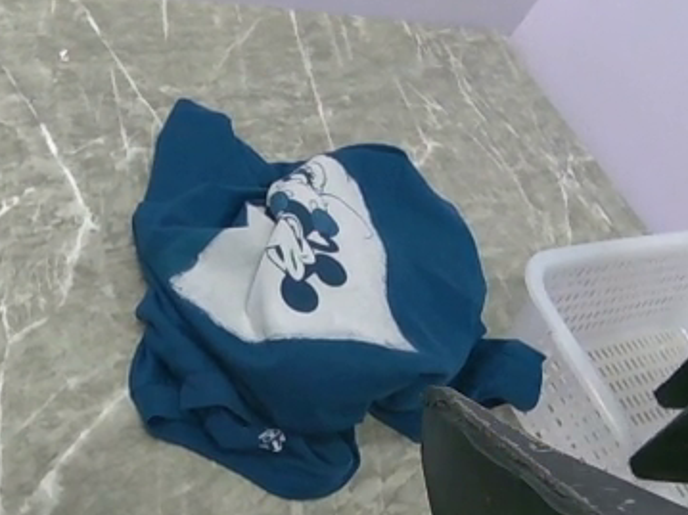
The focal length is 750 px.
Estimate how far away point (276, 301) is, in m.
0.445
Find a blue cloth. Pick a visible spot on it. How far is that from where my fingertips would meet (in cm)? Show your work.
Where the fingertips would meet: at (203, 400), depth: about 14.9 cm
Blue cloth: at (319, 288), depth: about 46.7 cm
Ahead = object depth - fingertip depth = 46.7 - 14.9 = 31.8 cm
Right of the fingertips: about 5.9 cm
Down from the fingertips: about -3.2 cm
Total distance = sqrt(ahead^2 + right^2 + down^2) = sqrt(31.8^2 + 5.9^2 + (-3.2)^2) = 32.5 cm
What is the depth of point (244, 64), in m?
0.702
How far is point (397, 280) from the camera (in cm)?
51.5
